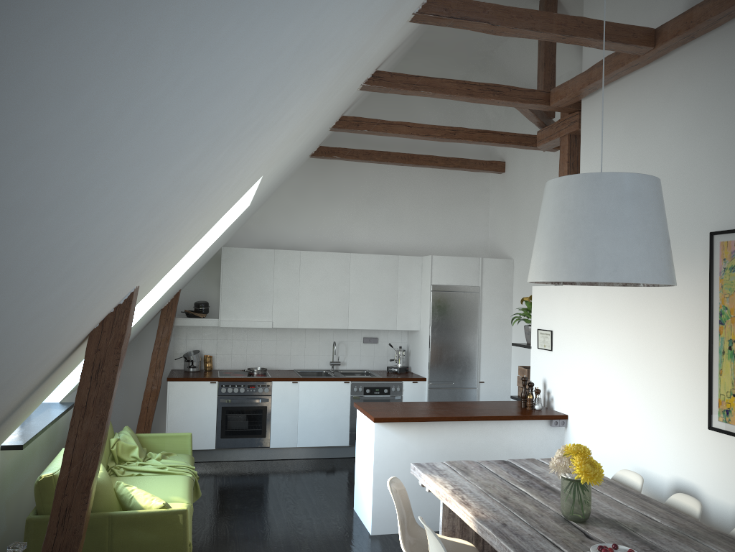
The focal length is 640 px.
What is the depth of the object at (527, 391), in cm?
565.4
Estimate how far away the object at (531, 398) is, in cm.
556.9
